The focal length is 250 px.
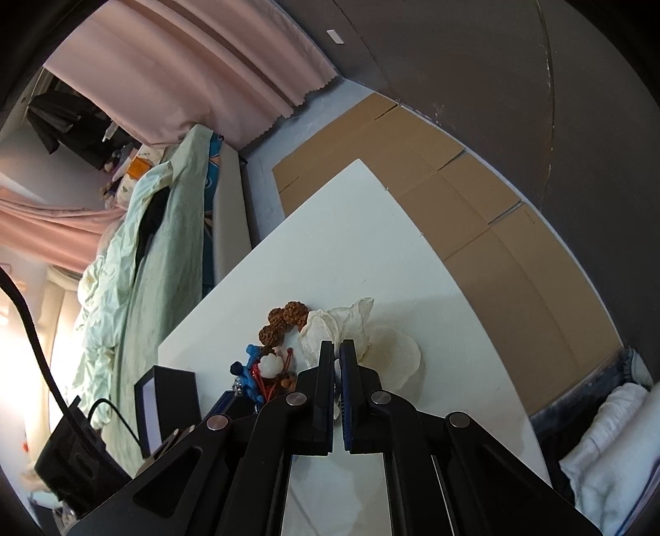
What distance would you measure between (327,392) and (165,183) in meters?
0.893

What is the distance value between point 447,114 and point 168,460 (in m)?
0.875

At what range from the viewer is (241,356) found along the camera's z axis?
23.4 centimetres

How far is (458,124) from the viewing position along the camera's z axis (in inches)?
22.79

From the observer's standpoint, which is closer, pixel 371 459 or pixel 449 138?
pixel 371 459

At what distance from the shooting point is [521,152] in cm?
39.6

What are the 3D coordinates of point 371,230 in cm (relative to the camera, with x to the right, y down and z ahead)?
(2.9, -4.1, 19.0)

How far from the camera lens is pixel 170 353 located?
13.00 inches

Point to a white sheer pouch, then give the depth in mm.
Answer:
(347, 330), 122 mm

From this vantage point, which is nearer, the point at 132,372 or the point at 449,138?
the point at 132,372

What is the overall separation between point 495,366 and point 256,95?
157.3cm

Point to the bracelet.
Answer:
(281, 322)

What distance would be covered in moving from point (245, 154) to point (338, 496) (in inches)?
69.26

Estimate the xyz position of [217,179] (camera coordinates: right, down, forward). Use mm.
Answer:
(-496, -446, 942)

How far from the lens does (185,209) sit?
2.166 ft

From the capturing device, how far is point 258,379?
17.1cm

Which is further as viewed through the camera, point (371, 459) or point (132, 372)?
point (132, 372)

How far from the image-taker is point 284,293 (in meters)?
0.225

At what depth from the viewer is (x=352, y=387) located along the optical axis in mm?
79
